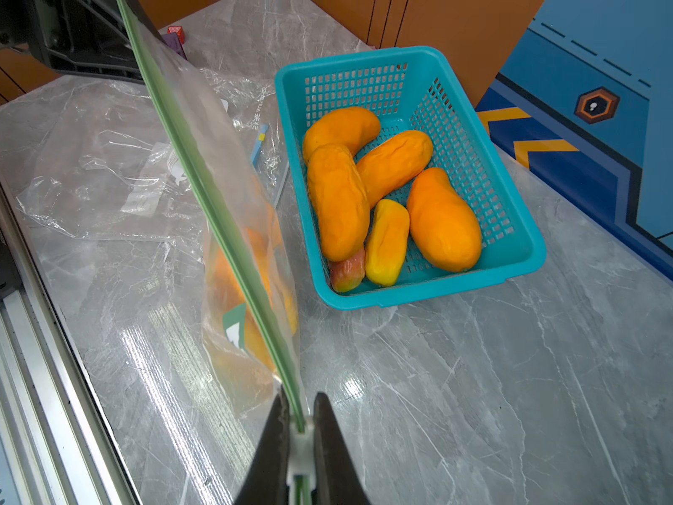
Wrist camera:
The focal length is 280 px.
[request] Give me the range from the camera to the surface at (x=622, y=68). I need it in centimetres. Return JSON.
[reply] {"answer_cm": 39.5}
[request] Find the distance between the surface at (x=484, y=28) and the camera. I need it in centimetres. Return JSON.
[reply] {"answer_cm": 46.6}
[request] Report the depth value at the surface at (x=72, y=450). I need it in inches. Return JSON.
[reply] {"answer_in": 12.0}
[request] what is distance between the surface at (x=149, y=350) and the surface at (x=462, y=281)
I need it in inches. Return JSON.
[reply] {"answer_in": 15.5}
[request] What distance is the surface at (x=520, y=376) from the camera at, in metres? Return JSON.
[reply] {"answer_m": 0.399}
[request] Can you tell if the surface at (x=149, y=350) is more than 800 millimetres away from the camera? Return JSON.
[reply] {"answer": false}
